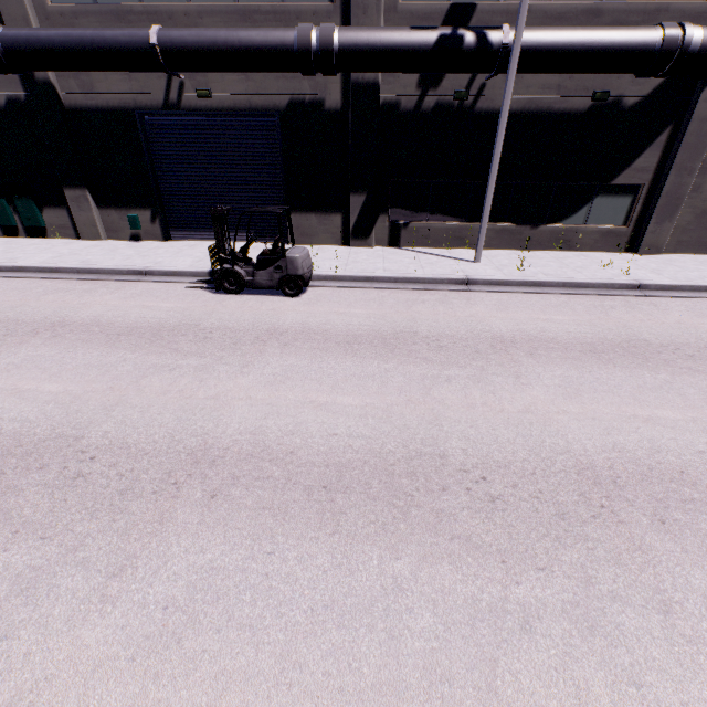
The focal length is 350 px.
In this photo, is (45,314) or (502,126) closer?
(45,314)

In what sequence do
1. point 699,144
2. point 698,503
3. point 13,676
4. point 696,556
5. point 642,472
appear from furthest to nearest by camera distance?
point 699,144 > point 642,472 > point 698,503 > point 696,556 > point 13,676

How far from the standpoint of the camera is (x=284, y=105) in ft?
39.5

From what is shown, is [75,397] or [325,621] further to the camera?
[75,397]

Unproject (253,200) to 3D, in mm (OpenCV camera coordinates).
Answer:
(-3913, -5988, 13836)

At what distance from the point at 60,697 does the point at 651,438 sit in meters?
6.97

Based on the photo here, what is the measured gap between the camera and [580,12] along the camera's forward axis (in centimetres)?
1052

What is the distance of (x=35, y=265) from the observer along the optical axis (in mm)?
11195

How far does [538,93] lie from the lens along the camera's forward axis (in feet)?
37.8

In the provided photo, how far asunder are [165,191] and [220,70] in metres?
5.10

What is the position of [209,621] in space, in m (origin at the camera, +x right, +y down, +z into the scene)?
(-1.23, 2.28, 3.01)

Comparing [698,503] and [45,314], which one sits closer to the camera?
[698,503]

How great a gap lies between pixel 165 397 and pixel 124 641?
11.5ft

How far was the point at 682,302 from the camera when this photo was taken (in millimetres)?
9859

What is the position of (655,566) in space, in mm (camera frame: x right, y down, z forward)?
(2956, 2081, 3459)

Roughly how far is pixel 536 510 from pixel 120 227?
1697 cm

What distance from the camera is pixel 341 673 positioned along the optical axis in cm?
271

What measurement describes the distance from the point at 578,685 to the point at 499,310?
7.69 metres

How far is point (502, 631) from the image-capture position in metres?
2.97

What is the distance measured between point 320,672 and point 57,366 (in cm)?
683

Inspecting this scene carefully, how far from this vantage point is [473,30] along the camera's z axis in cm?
988

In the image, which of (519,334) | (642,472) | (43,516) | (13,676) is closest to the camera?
(13,676)

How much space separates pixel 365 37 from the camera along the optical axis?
32.7 feet
